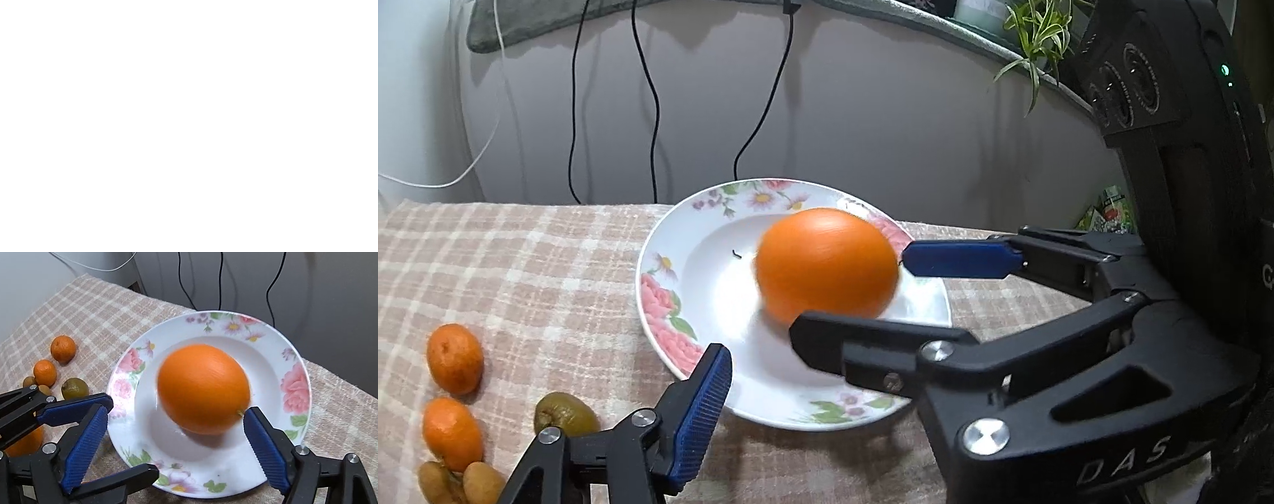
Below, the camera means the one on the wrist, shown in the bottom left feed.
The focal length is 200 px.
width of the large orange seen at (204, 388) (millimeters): 65
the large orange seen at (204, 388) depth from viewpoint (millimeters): 116
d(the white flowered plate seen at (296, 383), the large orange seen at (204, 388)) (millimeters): 92
